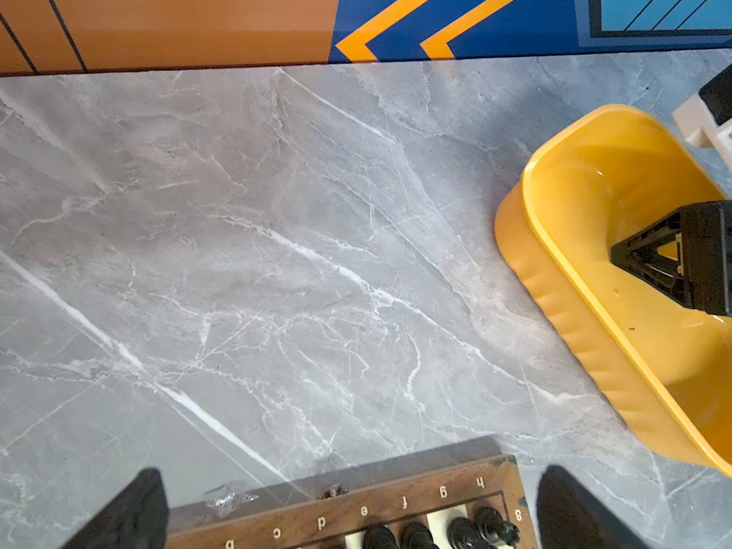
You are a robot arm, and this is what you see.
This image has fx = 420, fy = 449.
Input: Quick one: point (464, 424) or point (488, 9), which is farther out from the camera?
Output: point (488, 9)
